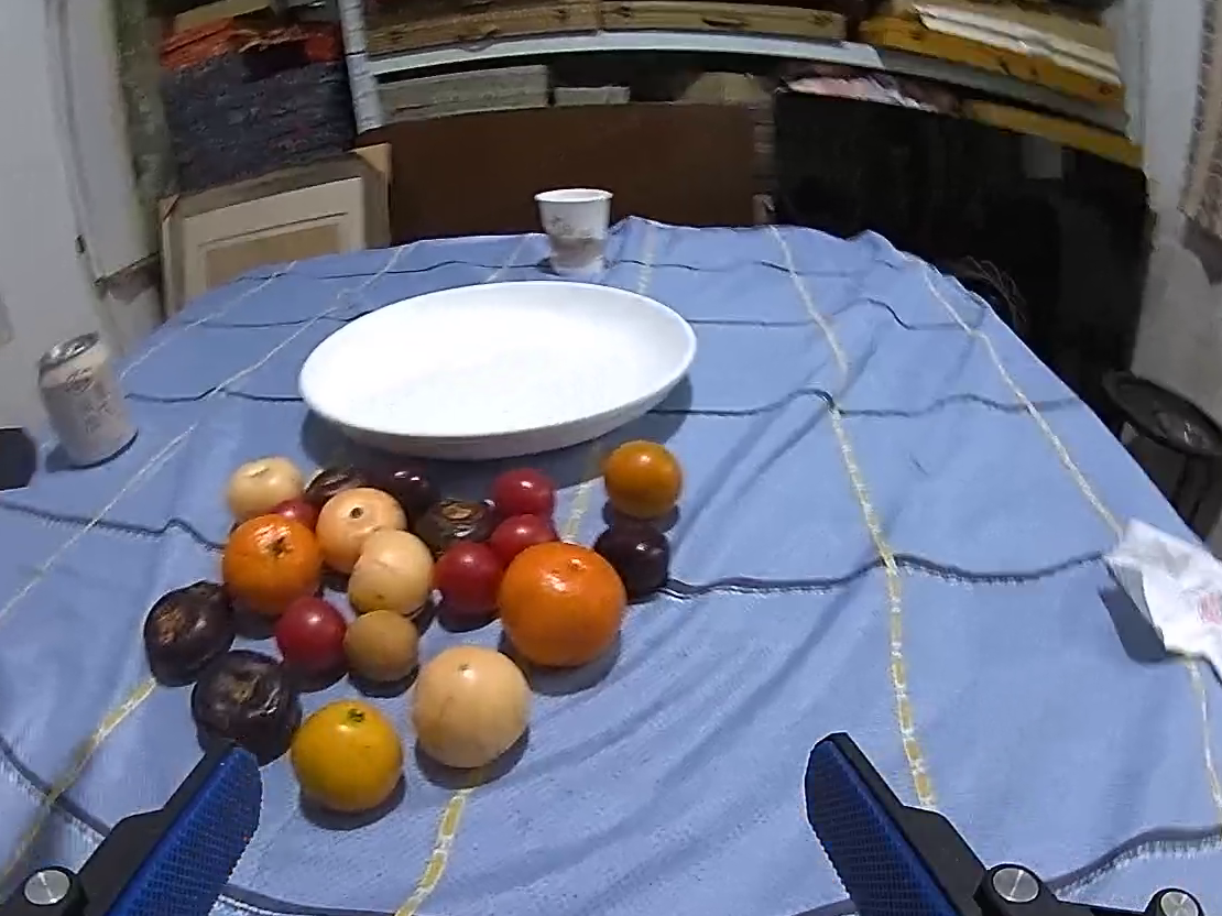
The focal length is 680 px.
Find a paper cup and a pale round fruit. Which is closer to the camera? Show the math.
Paper cup: at (573, 216), depth ~ 60.5 cm
Pale round fruit: at (468, 698), depth ~ 20.9 cm
Depths: 20.9 < 60.5
Closer: pale round fruit
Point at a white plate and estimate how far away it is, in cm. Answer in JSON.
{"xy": [487, 370], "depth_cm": 45.9}
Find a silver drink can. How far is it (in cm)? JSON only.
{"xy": [83, 400], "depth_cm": 40.5}
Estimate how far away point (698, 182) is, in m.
1.285
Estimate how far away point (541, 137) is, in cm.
128.3
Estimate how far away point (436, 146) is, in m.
1.321
